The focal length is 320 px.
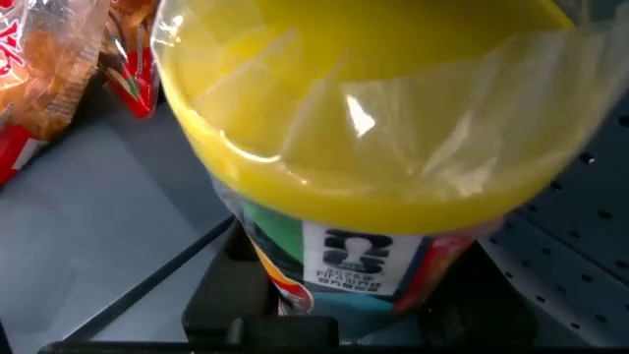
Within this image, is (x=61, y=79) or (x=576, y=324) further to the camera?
(x=61, y=79)

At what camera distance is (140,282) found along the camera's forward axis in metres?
0.233

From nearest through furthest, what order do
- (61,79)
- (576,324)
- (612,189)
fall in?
(612,189) < (576,324) < (61,79)

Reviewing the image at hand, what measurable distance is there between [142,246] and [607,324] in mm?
324

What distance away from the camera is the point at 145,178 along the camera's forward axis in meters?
0.287

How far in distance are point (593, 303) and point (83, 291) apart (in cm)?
34.2

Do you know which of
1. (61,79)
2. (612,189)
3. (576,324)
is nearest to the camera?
(612,189)

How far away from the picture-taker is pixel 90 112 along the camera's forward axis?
1.099 ft

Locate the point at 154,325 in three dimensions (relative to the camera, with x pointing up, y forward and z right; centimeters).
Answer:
(-9.8, 21.6, -10.5)

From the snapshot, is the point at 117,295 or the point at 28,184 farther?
the point at 28,184

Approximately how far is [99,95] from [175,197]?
0.561ft

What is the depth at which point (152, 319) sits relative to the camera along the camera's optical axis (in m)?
0.218

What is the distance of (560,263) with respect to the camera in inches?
8.18

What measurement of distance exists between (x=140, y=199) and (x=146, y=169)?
0.032 m

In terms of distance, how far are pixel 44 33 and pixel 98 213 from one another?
0.148m

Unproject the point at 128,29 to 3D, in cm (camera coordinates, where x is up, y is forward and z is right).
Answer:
(13.4, 28.8, -16.5)

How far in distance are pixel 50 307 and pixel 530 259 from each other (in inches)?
13.03

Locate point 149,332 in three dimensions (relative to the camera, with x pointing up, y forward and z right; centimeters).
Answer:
(-10.1, 21.3, -10.7)

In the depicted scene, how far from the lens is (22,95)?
0.897 feet

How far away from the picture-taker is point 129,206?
0.271m

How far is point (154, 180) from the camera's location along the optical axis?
286 mm

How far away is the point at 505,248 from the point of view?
0.232 m

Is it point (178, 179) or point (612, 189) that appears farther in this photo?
point (178, 179)
